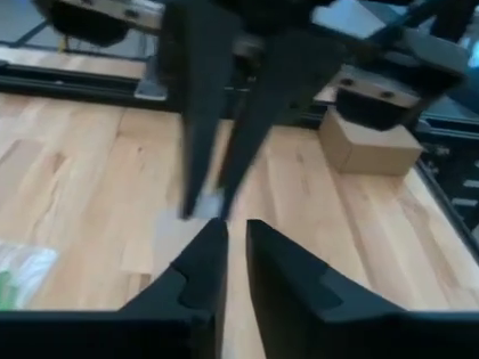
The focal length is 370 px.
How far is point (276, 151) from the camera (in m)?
0.56
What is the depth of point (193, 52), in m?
0.14
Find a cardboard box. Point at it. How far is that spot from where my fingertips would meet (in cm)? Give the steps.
Where the fingertips would meet: at (236, 238), depth ~ 11.0 cm
Cardboard box: at (365, 151), depth ~ 50.8 cm
Ahead = object depth - fingertip depth = 50.8 - 11.0 = 39.8 cm
Right of the fingertips ~ 21.4 cm
Down from the fingertips ~ -5.0 cm
Total distance = sqrt(ahead**2 + right**2 + down**2) = sqrt(39.8**2 + 21.4**2 + (-5.0)**2) = 45.5 cm
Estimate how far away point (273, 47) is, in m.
0.14
